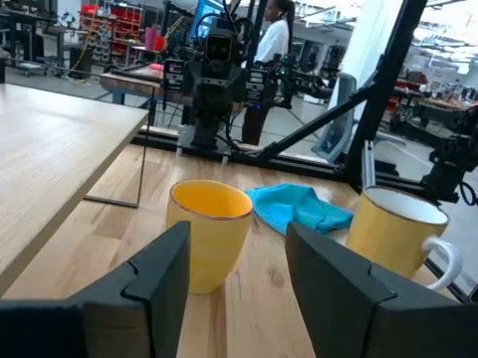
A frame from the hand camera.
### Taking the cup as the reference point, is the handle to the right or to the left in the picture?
Right

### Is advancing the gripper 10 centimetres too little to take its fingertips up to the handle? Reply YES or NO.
YES

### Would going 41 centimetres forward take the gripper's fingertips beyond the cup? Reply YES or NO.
YES

